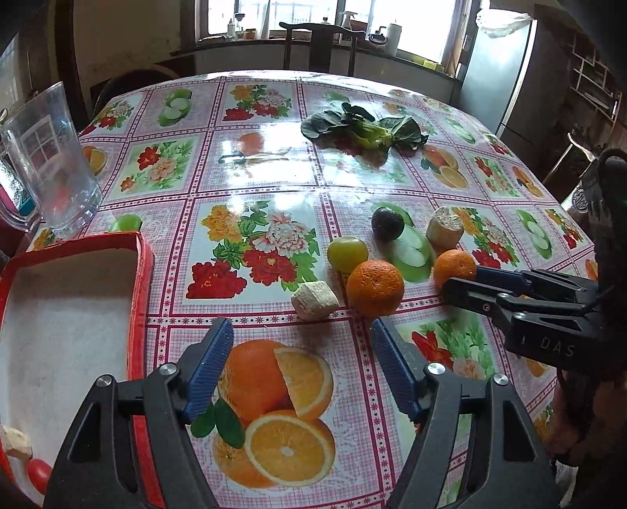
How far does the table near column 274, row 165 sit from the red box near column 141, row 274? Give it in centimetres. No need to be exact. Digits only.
17
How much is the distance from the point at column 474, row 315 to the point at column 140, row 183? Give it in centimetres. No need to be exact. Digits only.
35
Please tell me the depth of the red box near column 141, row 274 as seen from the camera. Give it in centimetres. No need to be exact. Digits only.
12
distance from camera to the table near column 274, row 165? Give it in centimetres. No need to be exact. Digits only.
24
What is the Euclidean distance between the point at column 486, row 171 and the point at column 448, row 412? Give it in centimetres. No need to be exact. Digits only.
40
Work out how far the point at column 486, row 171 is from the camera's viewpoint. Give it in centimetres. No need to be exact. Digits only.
29
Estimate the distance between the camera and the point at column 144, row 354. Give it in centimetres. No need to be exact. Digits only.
12
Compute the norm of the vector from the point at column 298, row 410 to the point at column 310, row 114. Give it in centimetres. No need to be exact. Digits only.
34
